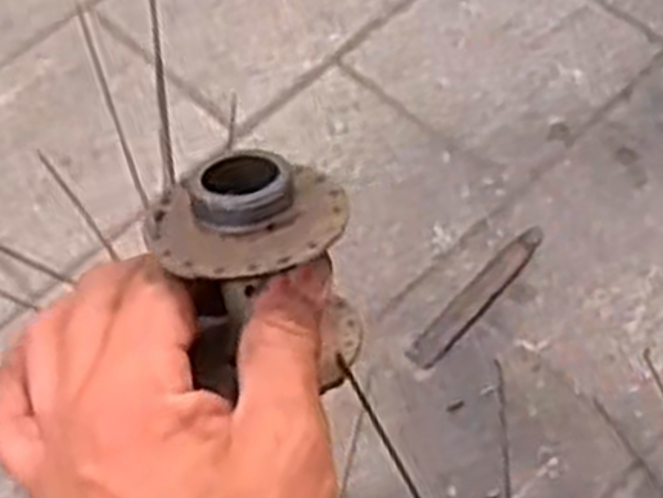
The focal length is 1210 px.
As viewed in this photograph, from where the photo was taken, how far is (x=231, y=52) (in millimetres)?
1259

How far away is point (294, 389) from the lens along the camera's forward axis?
389mm

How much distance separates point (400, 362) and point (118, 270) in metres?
0.670

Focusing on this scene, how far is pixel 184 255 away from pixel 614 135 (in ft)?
2.814

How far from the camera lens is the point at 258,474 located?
14.64 inches

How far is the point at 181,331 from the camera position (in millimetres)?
389

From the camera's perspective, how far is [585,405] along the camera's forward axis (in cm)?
103.5

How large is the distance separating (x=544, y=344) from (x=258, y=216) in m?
0.711

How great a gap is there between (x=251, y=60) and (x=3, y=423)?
2.775 feet

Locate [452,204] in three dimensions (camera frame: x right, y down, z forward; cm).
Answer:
(11.5, -4.2, 114.7)

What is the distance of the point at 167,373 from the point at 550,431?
700 millimetres

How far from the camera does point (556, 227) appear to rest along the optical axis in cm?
113.1

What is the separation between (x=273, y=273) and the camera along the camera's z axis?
0.388 meters

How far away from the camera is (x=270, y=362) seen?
1.295 ft

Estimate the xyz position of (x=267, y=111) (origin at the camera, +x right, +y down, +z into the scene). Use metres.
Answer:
(-0.064, -0.139, 1.216)

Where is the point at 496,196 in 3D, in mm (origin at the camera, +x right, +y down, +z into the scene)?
(159, -50, 1151)

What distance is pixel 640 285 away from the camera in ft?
3.586

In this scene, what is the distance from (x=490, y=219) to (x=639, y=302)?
0.518 feet
